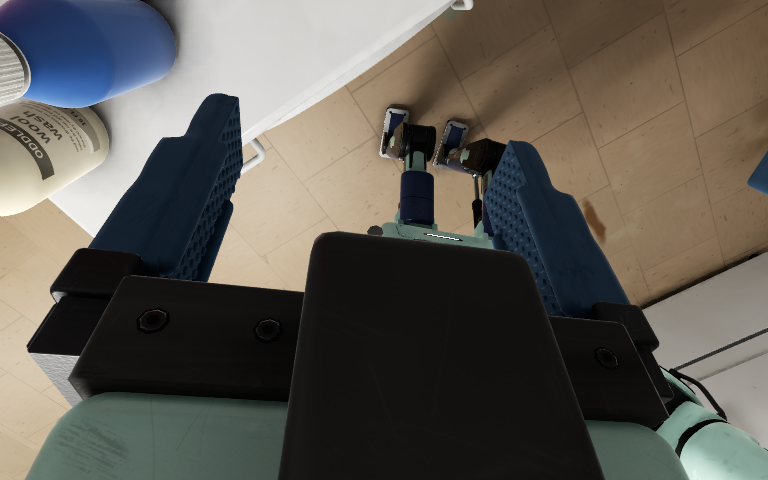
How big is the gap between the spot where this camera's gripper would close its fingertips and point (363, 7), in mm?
287

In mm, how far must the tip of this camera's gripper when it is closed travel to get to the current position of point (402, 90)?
1224

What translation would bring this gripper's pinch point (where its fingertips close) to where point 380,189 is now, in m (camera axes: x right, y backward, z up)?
(-0.008, -1.299, 0.144)

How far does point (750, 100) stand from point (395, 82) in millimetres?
1190

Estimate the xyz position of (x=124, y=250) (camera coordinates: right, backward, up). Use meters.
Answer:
(-0.053, -0.085, -0.002)

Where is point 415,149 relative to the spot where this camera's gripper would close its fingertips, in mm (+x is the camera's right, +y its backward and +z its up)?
(73, -767, 168)

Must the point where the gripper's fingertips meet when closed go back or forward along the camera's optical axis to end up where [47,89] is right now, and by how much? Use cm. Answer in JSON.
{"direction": "forward", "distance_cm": 9.4}

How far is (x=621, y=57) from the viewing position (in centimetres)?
129.4

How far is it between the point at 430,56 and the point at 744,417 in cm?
146.9

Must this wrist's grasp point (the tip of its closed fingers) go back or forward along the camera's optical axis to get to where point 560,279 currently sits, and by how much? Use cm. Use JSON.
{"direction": "back", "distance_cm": 4.9}

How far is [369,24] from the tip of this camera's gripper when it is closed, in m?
0.28

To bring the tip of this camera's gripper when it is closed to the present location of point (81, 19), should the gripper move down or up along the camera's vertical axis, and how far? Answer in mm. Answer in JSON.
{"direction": "up", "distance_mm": 106}

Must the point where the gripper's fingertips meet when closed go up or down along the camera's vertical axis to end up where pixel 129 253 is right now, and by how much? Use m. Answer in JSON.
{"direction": "down", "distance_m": 0.035}

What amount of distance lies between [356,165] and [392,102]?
0.24m

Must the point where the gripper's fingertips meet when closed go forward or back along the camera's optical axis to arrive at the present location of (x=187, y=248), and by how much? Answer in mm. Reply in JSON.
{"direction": "back", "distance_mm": 51}

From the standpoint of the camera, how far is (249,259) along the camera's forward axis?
1555mm

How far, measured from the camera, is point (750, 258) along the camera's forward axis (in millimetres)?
1700

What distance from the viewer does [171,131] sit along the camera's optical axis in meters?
0.42

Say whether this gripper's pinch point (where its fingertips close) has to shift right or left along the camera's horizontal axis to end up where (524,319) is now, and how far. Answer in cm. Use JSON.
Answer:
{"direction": "right", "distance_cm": 2.1}

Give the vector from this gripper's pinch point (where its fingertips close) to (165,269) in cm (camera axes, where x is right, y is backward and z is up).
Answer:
(-4.2, 6.7, -3.9)
